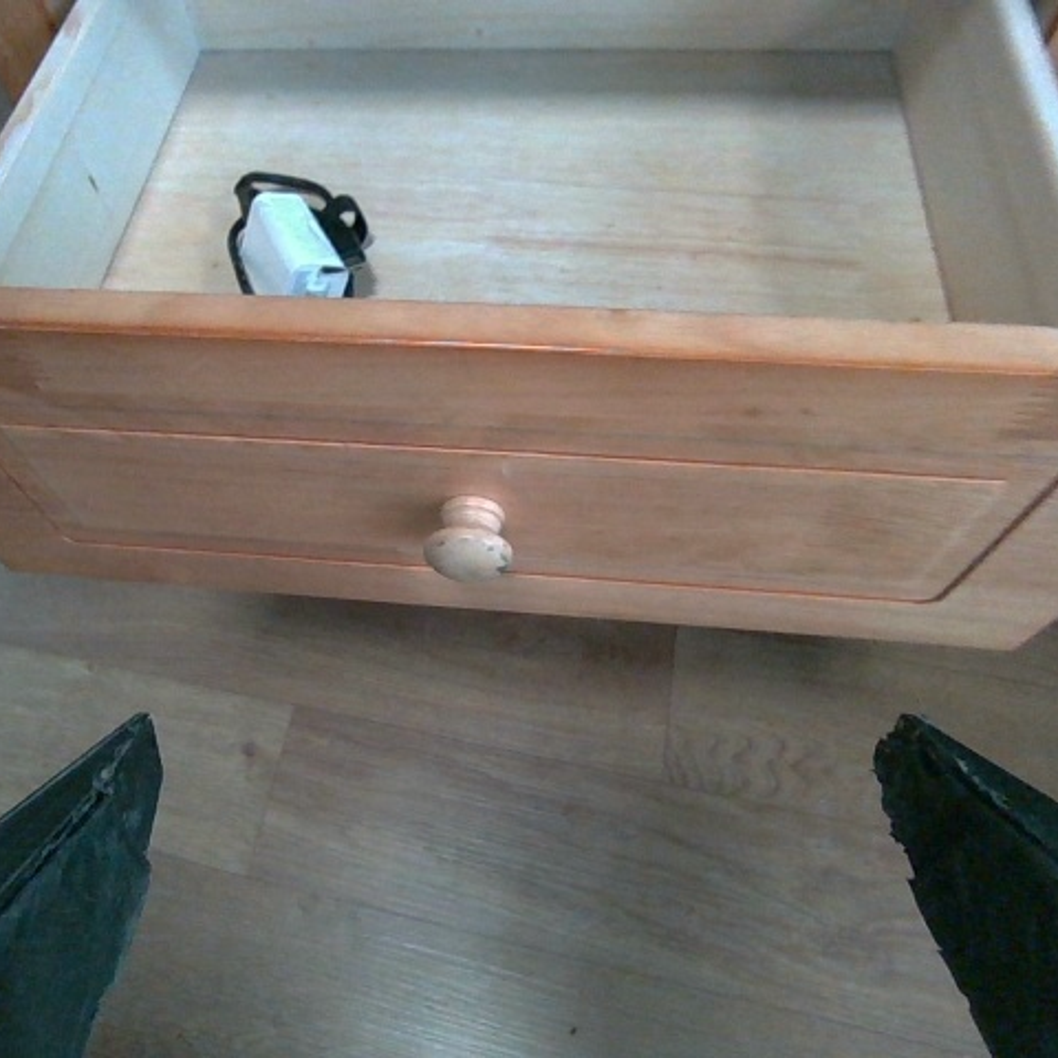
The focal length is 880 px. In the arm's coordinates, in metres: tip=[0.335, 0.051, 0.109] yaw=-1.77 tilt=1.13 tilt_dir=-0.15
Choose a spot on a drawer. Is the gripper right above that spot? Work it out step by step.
Drawer: pixel (455, 474)
Going straight down, the gripper lands at: (521, 1052)
Error right in the picture ≈ -0.011 m
Error up in the picture ≈ 0.112 m
Picture right, in the arm's axes = (cos(yaw), sin(yaw)) = (cos(-1.77), sin(-1.77)) = (-0.198, -0.980)
Picture up, in the arm's axes = (-sin(yaw), cos(yaw)) = (0.980, -0.198)
Move = error right × picture right + error up × picture up = -0.011 × (-0.198, -0.980) + 0.112 × (0.980, -0.198) = (0.112, -0.011) m
Goal = tip + move = (0.335, 0.051) + (0.112, -0.011) = (0.447, 0.040) m
Length of the move = √(0.112² + (-0.011)²) = 0.113 m
Lined up (within 0.02 m)? 0.113 ≥ 0.02, so no
